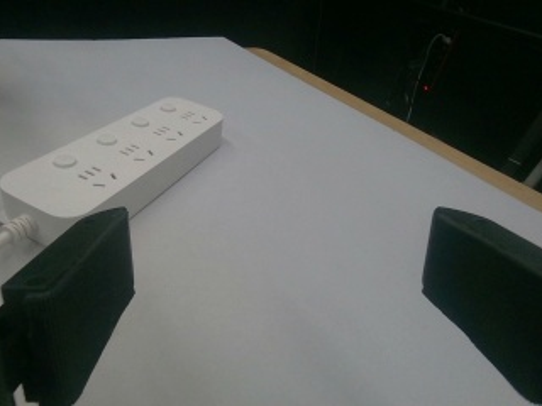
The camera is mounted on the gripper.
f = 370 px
How much farther from the viewer is the surface at x=419, y=315 than the surface at x=346, y=389? In centimetres, please. Leave out the unit.
5.7
How much farther from the viewer is the surface at x=249, y=93 than the surface at x=517, y=359? In centimetres, please. Leave out the unit.
44.2
How much farther from the viewer is the surface at x=534, y=22 than the surface at x=276, y=188? In centimetres, please. Leave out the unit.
120.8
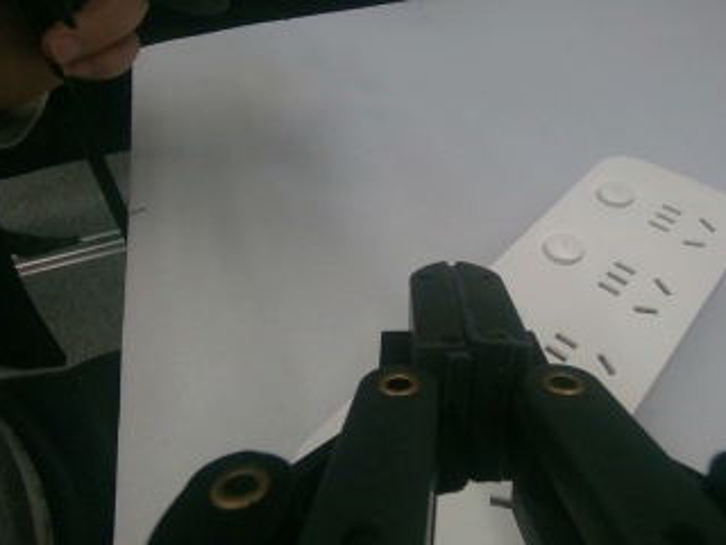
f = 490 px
How much farther from the viewer is the surface at x=119, y=341 than the surface at x=513, y=178? In centimetres, please. Leave out the unit.
85.0
How much farther from the viewer is the surface at x=94, y=200 than the surface at x=207, y=80? In centimetres, please. Leave out the unit.
108.0
